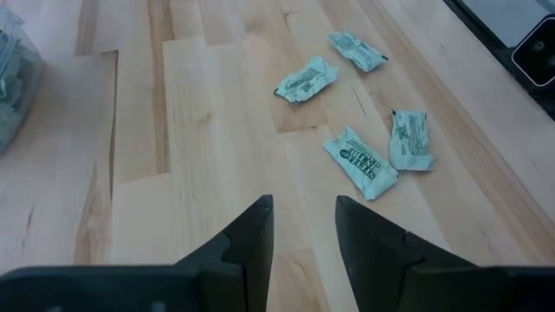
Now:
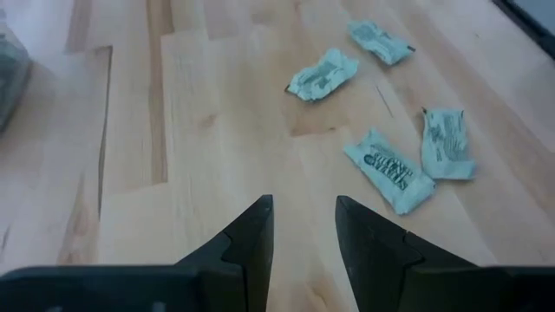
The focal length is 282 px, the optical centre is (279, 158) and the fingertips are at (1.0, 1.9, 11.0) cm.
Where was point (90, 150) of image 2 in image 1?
[101, 142]
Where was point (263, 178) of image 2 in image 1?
[254, 169]
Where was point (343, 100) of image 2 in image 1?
[324, 101]
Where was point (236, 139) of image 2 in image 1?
[230, 135]
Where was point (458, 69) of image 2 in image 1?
[424, 76]
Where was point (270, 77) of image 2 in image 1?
[261, 80]
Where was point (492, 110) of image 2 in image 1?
[451, 112]
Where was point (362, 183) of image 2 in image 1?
[338, 174]
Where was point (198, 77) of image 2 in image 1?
[196, 80]
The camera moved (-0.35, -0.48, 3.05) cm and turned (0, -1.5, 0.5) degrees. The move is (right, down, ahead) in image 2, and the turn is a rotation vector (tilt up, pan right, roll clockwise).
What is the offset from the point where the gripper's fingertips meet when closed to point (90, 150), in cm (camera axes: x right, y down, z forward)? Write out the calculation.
In image 1: (101, 142)
Lens distortion: small
Without the rotation = (101, 142) rotated by (0, 1.5, -0.5) degrees = (111, 144)
Disparity in x = 111 - 90 = 21 px
Pixels from centre = 111 - 279 = -168 px
Depth = (focal length * move right - pixels from centre * move ahead) / disparity = (282 * (-0.35) - (-168) * 3.05) / 21 = (-98.7 - (-512.4)) / 21 = 413.7 / 21 = 19.7 cm
Right of the camera ≈ -13.4 cm
Down from the camera ≈ -0.6 cm
Offset = (right, down, depth) - fingertips = (-13.4, -0.6, 19.7) - (1.0, 1.9, 11.0) = (-14.4, -2.5, 8.7) cm
Between the fingers? no
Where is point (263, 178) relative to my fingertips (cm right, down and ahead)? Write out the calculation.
In image 1: (254, 169)
Lens distortion: small, but the parallax is too slight for a reliable depth
Depth ≈ 18.5 cm
Right of the camera = (x - centre x) * depth / focal length = (263 - 279) * 18.5 / 282 = -1.0 cm
Down from the camera = (y - centre y) * depth / focal length = (178 - 158) * 18.5 / 282 = 1.3 cm
Offset = (right, down, depth) - fingertips = (-1.0, 1.3, 18.5) - (1.0, 1.9, 11.0) = (-2.0, -0.6, 7.5) cm
Between the fingers? no
